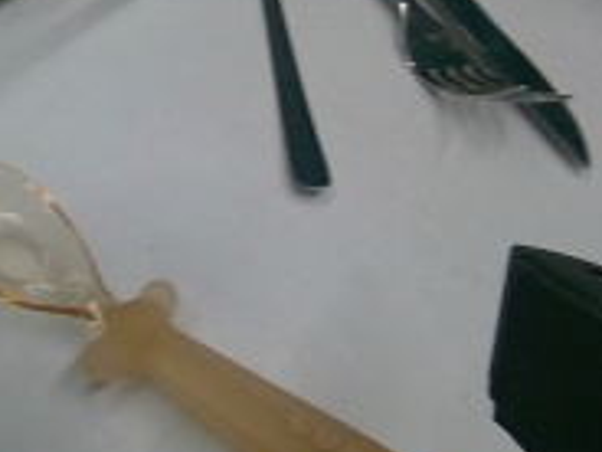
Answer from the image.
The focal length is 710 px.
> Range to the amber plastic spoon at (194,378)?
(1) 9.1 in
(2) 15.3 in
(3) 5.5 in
3
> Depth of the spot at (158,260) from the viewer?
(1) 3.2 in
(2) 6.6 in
2
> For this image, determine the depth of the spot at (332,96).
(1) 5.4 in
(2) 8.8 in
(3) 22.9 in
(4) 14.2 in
2
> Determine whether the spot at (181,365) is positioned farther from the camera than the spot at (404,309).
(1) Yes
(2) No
2
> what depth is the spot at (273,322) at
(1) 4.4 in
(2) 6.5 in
2
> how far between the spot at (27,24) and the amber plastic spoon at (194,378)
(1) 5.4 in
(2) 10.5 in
1
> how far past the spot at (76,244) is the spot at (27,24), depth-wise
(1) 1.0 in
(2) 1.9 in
2
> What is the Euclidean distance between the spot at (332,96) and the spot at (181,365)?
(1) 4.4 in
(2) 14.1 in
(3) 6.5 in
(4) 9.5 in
1
